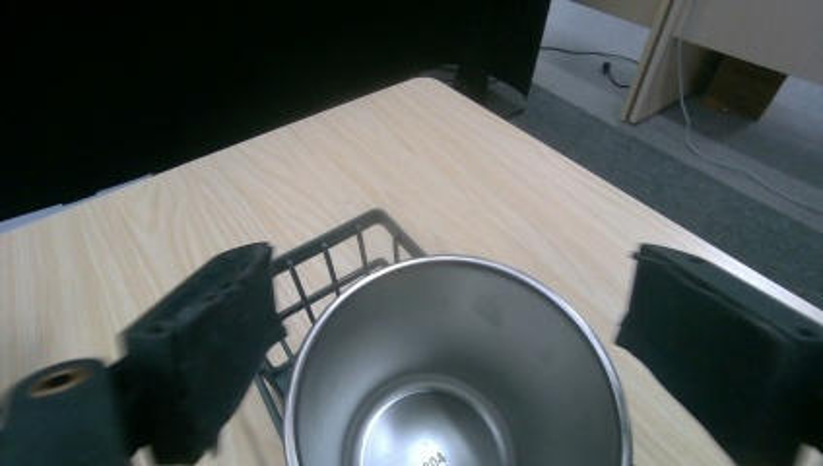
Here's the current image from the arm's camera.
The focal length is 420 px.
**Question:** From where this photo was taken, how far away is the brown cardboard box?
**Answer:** About 59.4 in

